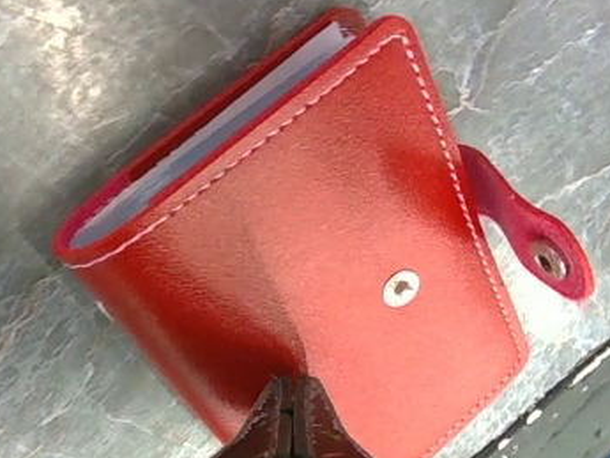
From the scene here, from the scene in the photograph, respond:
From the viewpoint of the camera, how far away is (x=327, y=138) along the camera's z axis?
13.0 cm

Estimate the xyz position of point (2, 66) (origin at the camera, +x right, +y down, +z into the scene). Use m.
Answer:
(-0.049, -0.026, 0.116)

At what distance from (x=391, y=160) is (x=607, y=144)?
10.7cm

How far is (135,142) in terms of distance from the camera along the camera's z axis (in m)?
0.132

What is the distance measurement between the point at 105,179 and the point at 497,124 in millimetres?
104

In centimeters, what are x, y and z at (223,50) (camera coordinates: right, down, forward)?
(-1.6, -3.4, 13.7)

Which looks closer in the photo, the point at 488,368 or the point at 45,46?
the point at 45,46

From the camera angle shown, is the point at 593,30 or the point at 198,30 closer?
the point at 198,30

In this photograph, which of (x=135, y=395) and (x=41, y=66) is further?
(x=135, y=395)

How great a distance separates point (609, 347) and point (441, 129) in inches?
5.94

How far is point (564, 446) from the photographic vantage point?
25.3cm

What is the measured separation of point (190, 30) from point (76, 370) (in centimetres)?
7.0

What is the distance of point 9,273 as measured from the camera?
0.125 m

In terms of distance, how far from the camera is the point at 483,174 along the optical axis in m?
0.153

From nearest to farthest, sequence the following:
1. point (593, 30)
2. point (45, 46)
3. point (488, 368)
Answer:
point (45, 46)
point (488, 368)
point (593, 30)

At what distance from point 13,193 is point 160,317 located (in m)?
0.033

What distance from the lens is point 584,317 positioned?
0.776 feet

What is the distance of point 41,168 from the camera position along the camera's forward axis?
4.86 inches

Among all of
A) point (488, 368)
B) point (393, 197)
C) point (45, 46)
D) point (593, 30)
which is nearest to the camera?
point (45, 46)

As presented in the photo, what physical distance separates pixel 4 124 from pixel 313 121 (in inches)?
2.08

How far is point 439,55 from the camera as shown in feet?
0.549

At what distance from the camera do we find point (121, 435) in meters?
0.147

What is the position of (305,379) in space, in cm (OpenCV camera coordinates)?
(0.0, 3.2, 14.3)
